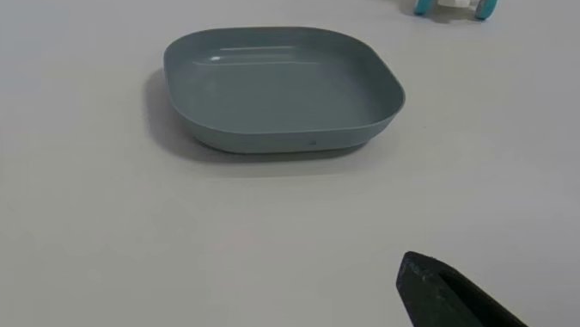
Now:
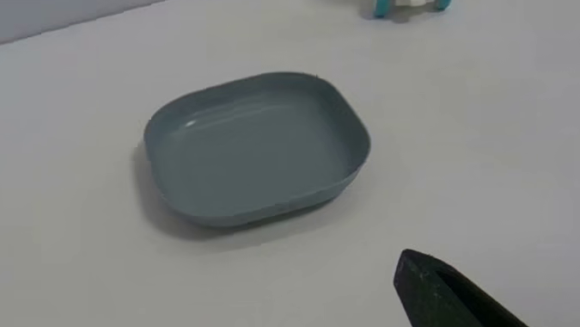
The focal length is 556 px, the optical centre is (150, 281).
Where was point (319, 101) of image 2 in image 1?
[352, 63]
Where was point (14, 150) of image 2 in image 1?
[21, 55]
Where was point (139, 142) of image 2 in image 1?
[159, 67]
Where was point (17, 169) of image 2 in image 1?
[21, 71]
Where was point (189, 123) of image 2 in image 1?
[215, 59]
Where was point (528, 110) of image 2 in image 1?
[564, 111]
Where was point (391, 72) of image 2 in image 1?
[427, 58]
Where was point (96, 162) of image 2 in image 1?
[108, 79]
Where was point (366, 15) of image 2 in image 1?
[406, 11]
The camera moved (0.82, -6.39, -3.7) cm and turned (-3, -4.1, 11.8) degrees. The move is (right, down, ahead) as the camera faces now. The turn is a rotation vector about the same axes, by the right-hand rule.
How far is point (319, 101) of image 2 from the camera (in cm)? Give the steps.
In image 1: (352, 63)
Lens distortion: small
With the camera's turn undone = (352, 63) rotated by (3, 4.1, -11.8) degrees = (349, -21)
Shift in y = -21 - 101 = -122 px
Pixels from centre = -21 - 281 = -302 px
Depth = (focal length × move down - pixels from centre × move ahead) / shift = (556 × (-6.39) - (-302) × (-3.7)) / (-122) = (-3552.84 - 1117.4) / (-122) = -4670.24 / (-122) = 38.3 cm
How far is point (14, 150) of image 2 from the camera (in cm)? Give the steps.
In image 1: (21, 55)
Lens distortion: small
With the camera's turn undone = (21, 55) rotated by (3, 4.1, -11.8) degrees = (13, 52)
Shift in y = 52 - 150 = -98 px
Pixels from centre = 52 - 281 = -229 px
Depth = (focal length × move down - pixels from centre × move ahead) / shift = (556 × (-6.39) - (-229) × (-3.7)) / (-98) = (-3552.84 - 847.3) / (-98) = -4400.14 / (-98) = 44.9 cm
